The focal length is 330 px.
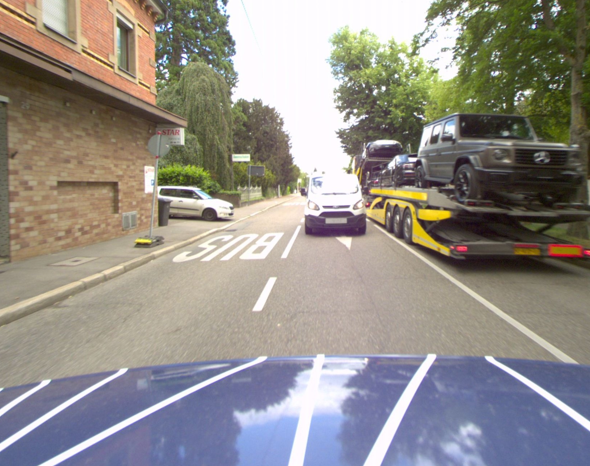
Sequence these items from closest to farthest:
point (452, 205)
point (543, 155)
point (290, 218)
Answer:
point (543, 155) → point (452, 205) → point (290, 218)

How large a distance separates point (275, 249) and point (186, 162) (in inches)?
498

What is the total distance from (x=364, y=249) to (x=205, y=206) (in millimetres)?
8694

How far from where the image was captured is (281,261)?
25.2 ft

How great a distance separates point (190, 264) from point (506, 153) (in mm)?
6703

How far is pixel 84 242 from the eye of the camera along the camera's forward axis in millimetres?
8649

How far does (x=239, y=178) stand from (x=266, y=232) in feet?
72.1

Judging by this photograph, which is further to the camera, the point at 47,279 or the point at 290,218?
the point at 290,218

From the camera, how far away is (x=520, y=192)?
14.7 feet

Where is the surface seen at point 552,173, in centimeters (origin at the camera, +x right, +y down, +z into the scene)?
(362, -82, 425)

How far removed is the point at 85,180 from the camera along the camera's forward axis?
850 centimetres

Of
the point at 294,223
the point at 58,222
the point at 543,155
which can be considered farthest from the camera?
the point at 294,223

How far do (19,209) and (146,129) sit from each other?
5.21m

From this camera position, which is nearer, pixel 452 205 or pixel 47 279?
pixel 452 205

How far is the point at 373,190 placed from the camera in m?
13.5

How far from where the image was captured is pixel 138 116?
9.61 meters

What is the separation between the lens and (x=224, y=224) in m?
15.0

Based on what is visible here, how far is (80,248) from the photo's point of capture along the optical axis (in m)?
8.54

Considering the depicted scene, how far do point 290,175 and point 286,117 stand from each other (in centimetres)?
860

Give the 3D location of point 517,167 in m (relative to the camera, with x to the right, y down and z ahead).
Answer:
(3.24, -0.93, 4.42)

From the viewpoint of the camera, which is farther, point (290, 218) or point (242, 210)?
point (242, 210)

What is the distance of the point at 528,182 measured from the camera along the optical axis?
453cm

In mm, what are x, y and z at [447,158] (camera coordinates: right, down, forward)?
(3312, -1591, 6680)
